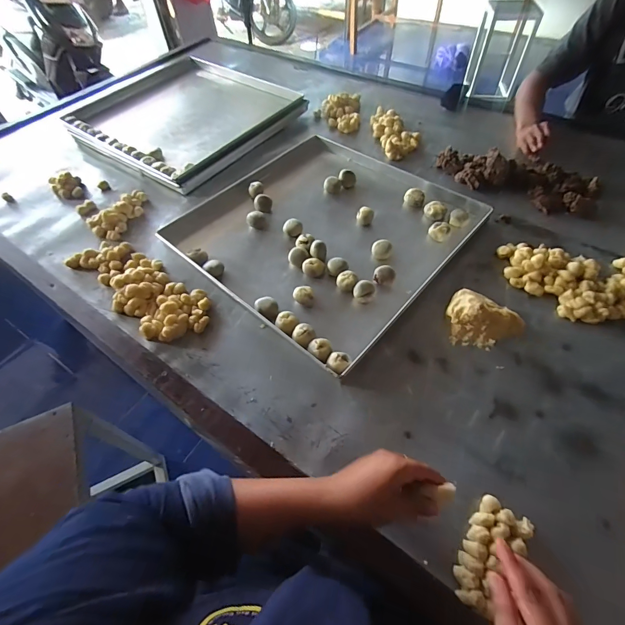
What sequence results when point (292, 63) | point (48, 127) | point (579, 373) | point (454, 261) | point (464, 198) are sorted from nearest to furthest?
point (579, 373) → point (454, 261) → point (464, 198) → point (48, 127) → point (292, 63)

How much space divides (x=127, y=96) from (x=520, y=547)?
1.43 m

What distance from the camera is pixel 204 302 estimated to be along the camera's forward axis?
0.64 meters

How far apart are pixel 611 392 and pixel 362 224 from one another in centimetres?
51.7

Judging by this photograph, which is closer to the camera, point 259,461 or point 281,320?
point 259,461

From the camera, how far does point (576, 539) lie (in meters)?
0.42

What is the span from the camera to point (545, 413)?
51.0cm

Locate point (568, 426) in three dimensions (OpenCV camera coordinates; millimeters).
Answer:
(365, 162, 493)

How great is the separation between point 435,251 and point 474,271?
8.8 centimetres

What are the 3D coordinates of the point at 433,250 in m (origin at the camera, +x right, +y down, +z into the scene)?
(0.246, -0.126, 0.705)

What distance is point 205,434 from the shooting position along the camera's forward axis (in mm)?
508

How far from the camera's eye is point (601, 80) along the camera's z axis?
968mm

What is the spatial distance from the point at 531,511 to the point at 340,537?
253 mm

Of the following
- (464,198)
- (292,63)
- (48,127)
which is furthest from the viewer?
(292,63)

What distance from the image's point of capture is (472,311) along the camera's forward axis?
56.8 cm

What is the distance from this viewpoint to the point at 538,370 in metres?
0.55

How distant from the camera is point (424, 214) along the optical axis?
2.492 ft

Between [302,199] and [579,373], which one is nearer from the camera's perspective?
[579,373]

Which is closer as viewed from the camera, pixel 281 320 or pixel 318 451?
pixel 318 451

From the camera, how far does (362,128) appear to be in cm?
99.4

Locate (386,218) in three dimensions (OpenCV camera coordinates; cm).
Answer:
(16.5, -21.0, 77.2)

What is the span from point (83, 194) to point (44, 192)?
12.7 cm

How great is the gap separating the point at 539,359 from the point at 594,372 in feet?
0.26
